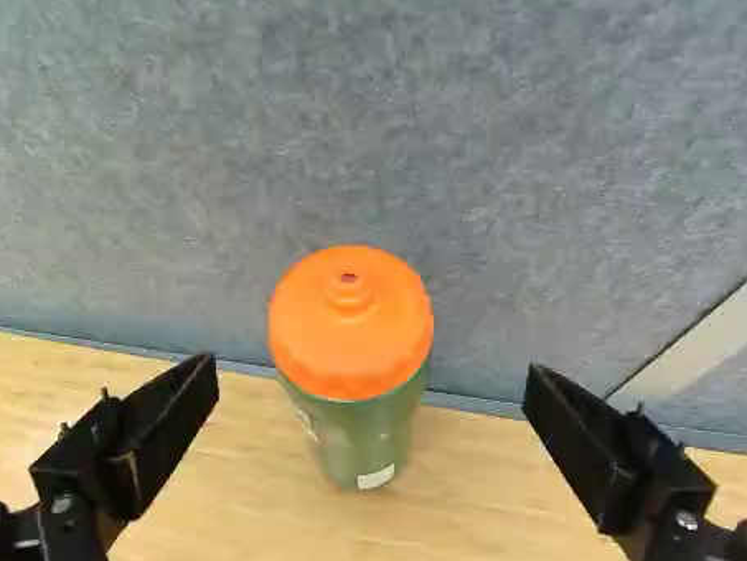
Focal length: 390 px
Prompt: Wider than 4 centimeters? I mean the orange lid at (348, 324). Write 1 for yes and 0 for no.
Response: 1

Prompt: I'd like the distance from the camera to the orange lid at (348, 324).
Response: Around 0.152 meters.

